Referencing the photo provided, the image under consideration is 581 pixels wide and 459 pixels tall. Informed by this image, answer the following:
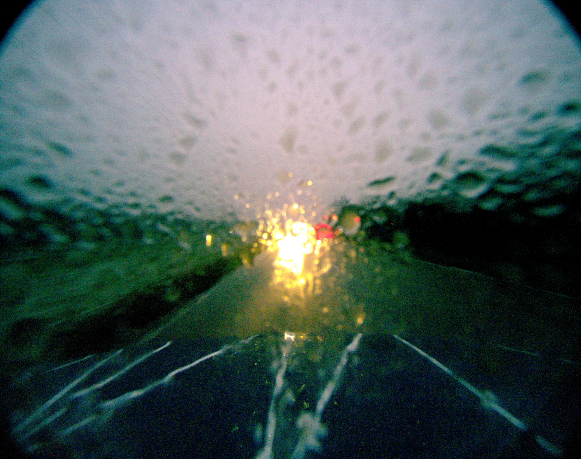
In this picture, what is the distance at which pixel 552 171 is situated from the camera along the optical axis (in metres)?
9.05

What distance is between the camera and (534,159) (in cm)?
964

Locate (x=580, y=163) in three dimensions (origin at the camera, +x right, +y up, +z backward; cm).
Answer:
(1118, 262, -789)

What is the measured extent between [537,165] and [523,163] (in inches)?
34.0

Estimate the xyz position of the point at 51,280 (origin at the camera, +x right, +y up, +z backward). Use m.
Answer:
(-26.88, -5.41, -22.85)

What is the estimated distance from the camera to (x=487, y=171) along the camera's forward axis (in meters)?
12.6

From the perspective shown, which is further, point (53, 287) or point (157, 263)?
point (157, 263)

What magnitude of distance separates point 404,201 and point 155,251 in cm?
5778

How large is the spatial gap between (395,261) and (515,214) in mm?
7216

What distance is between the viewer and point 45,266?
32.5 m

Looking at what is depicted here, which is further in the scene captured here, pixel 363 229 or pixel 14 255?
pixel 14 255

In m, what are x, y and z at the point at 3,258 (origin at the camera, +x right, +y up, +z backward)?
(-57.64, -5.32, -40.82)

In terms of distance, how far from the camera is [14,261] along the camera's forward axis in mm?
37279

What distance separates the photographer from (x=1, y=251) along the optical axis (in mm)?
55219

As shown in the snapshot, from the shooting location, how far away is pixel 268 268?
903 cm

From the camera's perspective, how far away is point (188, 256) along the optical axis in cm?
4032

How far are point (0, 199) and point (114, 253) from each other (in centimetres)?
5481

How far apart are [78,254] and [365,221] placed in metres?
64.8

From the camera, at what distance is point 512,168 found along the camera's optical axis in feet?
37.0

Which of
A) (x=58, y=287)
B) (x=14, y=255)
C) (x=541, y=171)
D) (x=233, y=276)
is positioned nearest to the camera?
(x=233, y=276)

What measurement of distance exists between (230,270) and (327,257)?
563cm

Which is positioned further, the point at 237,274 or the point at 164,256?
the point at 164,256

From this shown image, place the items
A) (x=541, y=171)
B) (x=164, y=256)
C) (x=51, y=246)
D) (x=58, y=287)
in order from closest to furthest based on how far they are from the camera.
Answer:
1. (x=541, y=171)
2. (x=58, y=287)
3. (x=164, y=256)
4. (x=51, y=246)
